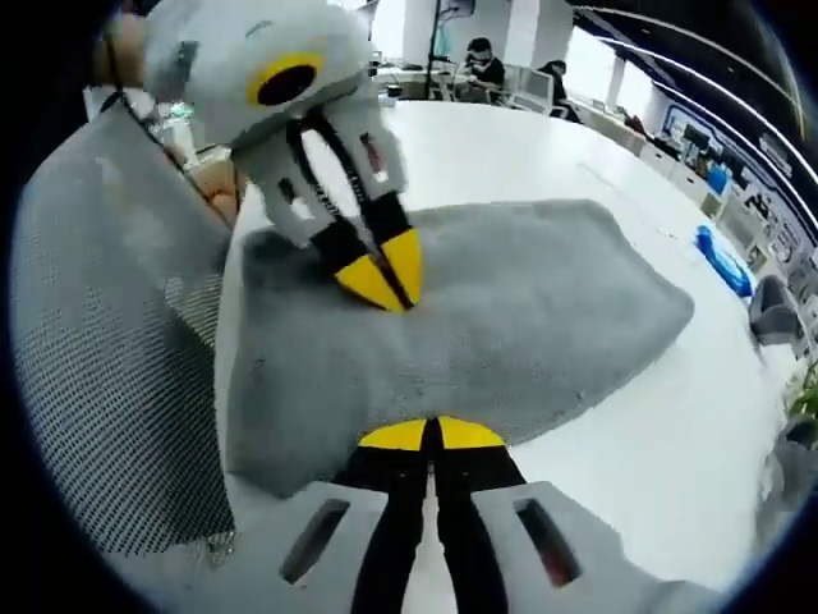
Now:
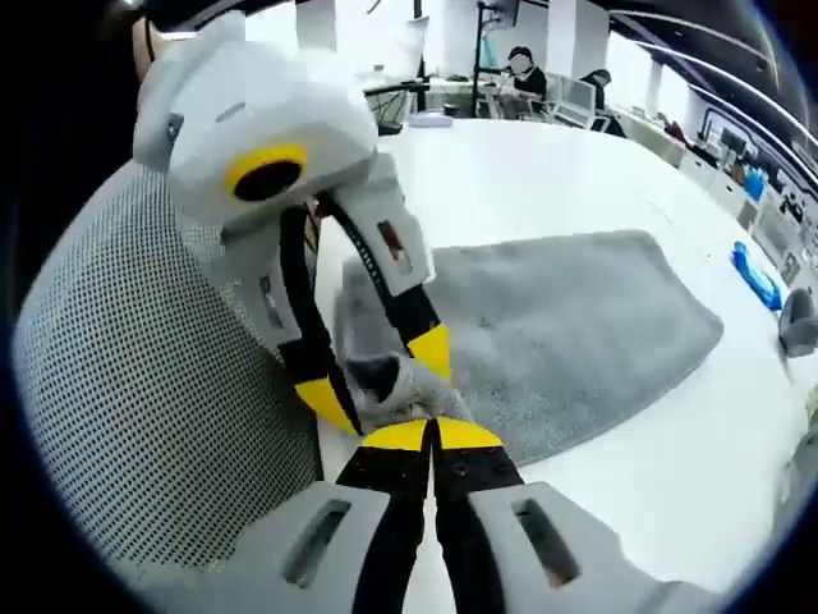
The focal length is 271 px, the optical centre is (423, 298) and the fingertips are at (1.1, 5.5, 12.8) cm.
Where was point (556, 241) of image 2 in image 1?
[506, 208]
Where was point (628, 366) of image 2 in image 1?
[593, 344]
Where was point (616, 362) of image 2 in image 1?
[581, 339]
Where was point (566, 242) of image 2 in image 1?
[517, 210]
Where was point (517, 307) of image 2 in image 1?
[468, 273]
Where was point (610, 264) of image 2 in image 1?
[565, 236]
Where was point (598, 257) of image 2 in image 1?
[552, 229]
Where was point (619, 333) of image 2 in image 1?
[581, 307]
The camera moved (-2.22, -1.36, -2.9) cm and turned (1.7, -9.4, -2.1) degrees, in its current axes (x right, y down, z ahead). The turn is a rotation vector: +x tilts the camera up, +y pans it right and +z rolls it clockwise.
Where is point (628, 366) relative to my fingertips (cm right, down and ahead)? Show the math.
Match in image 1: (593, 344)
Lens distortion: too large to triangulate
Depth ≈ 16.8 cm
Right of the camera ≈ 16.6 cm
Down from the camera ≈ 5.5 cm
From the fingertips = (right, down, depth) - fingertips = (16.6, 5.5, 16.8) - (1.1, 5.5, 12.8) = (15.5, 0.0, 4.0) cm
Between the fingers? no
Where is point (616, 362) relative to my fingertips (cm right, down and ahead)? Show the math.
Match in image 1: (581, 339)
Lens distortion: too large to triangulate
Depth ≈ 17.2 cm
Right of the camera ≈ 15.5 cm
Down from the camera ≈ 5.2 cm
From the fingertips = (right, down, depth) - fingertips = (15.5, 5.2, 17.2) - (1.1, 5.5, 12.8) = (14.4, -0.3, 4.4) cm
Between the fingers? no
